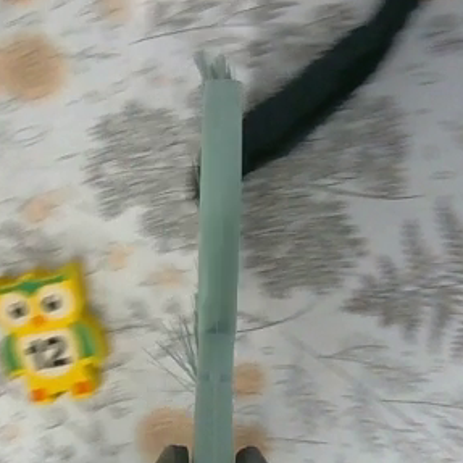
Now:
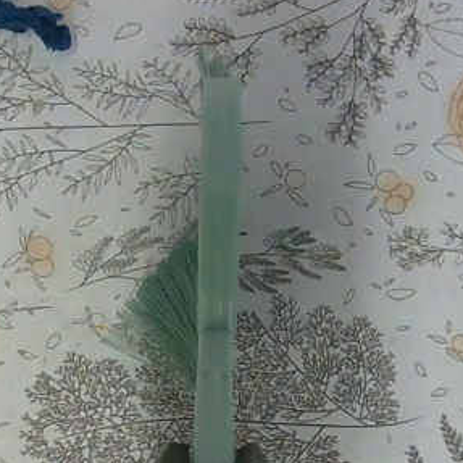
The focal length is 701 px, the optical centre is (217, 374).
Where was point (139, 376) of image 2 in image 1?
[183, 127]
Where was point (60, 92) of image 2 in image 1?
out of view
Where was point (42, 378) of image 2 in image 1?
[103, 119]
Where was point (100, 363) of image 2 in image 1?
[152, 111]
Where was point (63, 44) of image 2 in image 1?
out of view
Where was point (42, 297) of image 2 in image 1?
[108, 45]
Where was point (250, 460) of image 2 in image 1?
on the gripper
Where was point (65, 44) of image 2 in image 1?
out of view
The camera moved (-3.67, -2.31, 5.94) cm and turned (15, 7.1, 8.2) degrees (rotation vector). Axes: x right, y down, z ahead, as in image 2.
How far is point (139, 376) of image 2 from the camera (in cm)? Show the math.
Same point in image 1: (183, 127)
Lens distortion: small
Corrected for the turn = (183, 127) rotated by (-15, -7.1, -8.2) degrees = (78, 330)
Parallax in x = 78 − 139 = -61 px
Pixels from centre = 78 − 217 = -139 px
Depth = (focal length × move right − pixels from centre × move ahead) ÷ parallax = (701 × (-3.67) − (-139) × 5.94) ÷ (-61) = (-2572.67 − (-825.66)) ÷ (-61) = -1747.01 ÷ (-61) = 28.6 cm
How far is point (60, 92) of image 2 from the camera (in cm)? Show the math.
Same point in image 1: out of view, so can't triangulate
Depth by eye ≈ 27.6 cm
